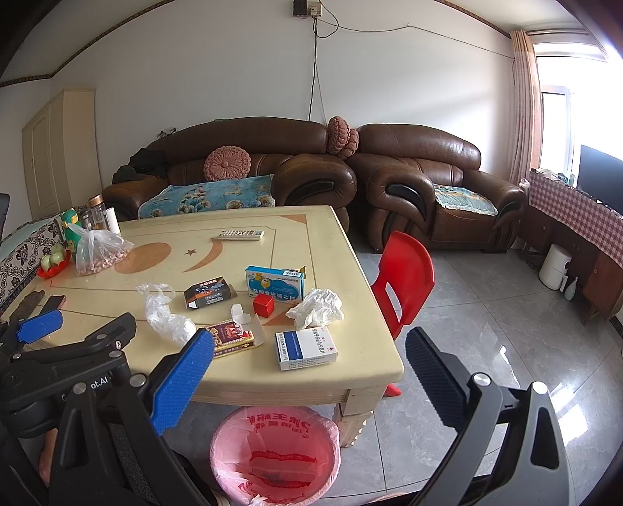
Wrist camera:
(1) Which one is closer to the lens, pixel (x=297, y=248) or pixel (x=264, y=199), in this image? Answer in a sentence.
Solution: Of pixel (x=297, y=248) and pixel (x=264, y=199), nearest the camera position is pixel (x=297, y=248).
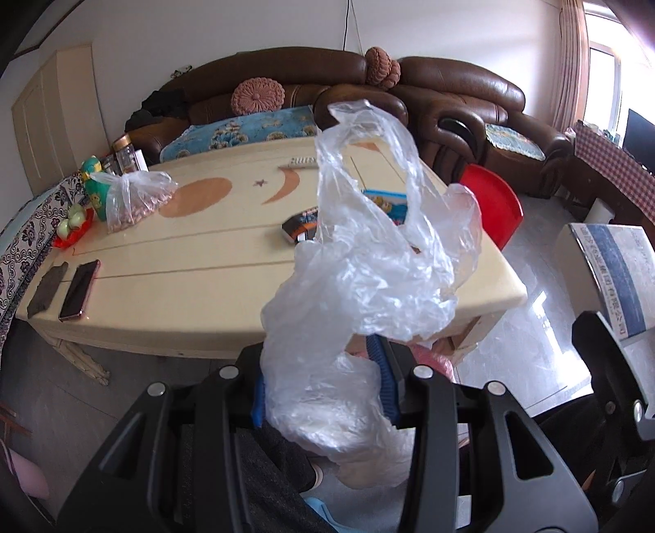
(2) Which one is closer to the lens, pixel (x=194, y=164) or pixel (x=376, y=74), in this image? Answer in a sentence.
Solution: Of pixel (x=194, y=164) and pixel (x=376, y=74), nearest the camera position is pixel (x=194, y=164).
